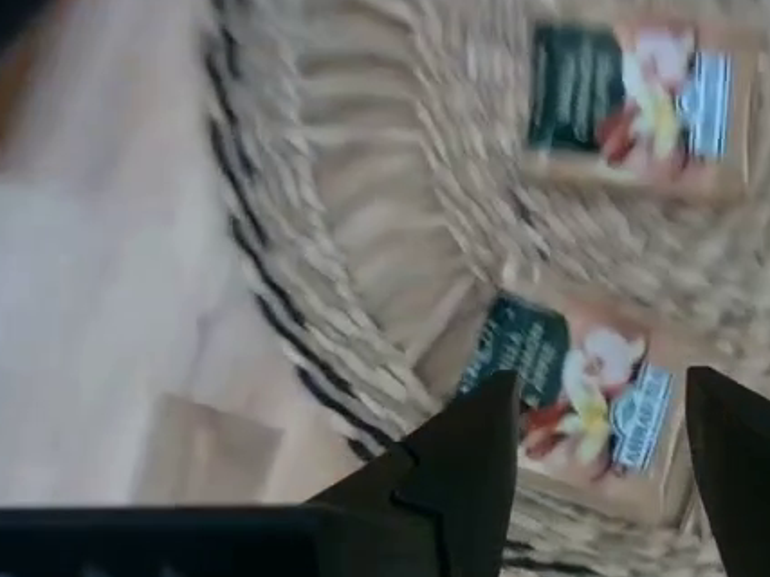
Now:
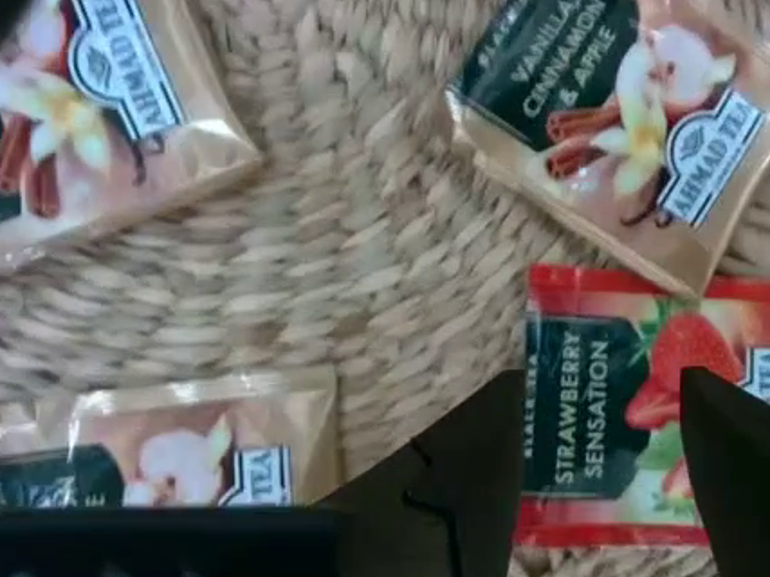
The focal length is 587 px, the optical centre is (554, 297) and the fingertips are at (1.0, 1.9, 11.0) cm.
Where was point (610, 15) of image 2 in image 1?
out of view
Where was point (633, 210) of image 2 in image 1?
out of view
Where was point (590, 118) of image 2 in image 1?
out of view
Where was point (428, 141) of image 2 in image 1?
out of view
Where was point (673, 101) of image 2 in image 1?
out of view
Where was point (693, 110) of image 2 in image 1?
out of view
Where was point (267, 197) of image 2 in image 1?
[730, 218]
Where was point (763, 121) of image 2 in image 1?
out of view
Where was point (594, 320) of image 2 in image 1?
out of view
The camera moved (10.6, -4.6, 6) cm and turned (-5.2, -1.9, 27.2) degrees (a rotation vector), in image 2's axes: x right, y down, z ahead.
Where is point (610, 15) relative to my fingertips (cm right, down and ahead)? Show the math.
In image 1: out of view, so can't triangulate
Depth ≈ 13.1 cm
Right of the camera = (x - centre x) × depth / focal length = (610 - 554) × 13.1 / 587 = 1.2 cm
Down from the camera = (y - centre y) × depth / focal length = (15 - 297) × 13.1 / 587 = -6.3 cm
From the fingertips = (right, down, depth) - fingertips = (1.2, -6.3, 13.1) - (1.0, 1.9, 11.0) = (0.2, -8.2, 2.1) cm
Is that point where the fingertips would close? no
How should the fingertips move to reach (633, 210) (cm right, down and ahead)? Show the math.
In image 1: out of view, so can't triangulate
Depth ≈ 13.3 cm
Right of the camera = (x - centre x) × depth / focal length = (633 - 554) × 13.3 / 587 = 1.8 cm
Down from the camera = (y - centre y) × depth / focal length = (210 - 297) × 13.3 / 587 = -2.0 cm
From the fingertips = (right, down, depth) - fingertips = (1.8, -2.0, 13.3) - (1.0, 1.9, 11.0) = (0.8, -3.9, 2.3) cm
Is that point where the fingertips would close? no
